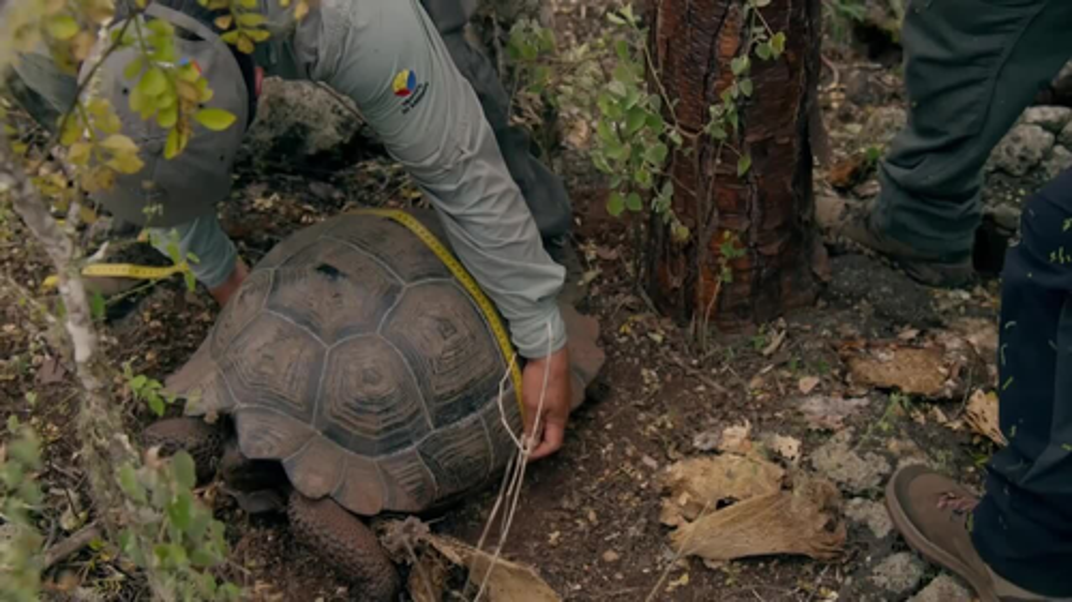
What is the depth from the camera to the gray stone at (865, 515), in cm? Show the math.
Edge pixels: (848, 500), (891, 531)
Physical size parallel to the image plane: about 13.1 cm
Apparent size = sqrt((891 - 848)^2 + (531 - 500)^2) = 53 px
Focal length: about 1160 px
Distance from the camera = focal length * physical size / apparent size = 1160 * 13.1 / 53 = 286.7 cm
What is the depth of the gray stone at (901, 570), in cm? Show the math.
Edge pixels: (871, 573), (924, 573)
Physical size parallel to the image plane: about 12.4 cm
Apparent size = 924 - 871 = 53 px
Distance from the camera = focal length * physical size / apparent size = 1160 * 12.4 / 53 = 271.4 cm
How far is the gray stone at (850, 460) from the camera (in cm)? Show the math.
Edge pixels: (822, 443), (879, 486)
Physical size parallel to the image plane: about 17.7 cm
Apparent size = sqrt((879 - 822)^2 + (486 - 443)^2) = 71 px
Distance from the camera = focal length * physical size / apparent size = 1160 * 17.7 / 71 = 289.2 cm
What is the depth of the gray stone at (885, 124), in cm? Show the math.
Edge pixels: (864, 124), (905, 124)
Physical size parallel to the image plane: about 14.6 cm
Apparent size = 905 - 864 = 41 px
Distance from the camera = focal length * physical size / apparent size = 1160 * 14.6 / 41 = 413.1 cm
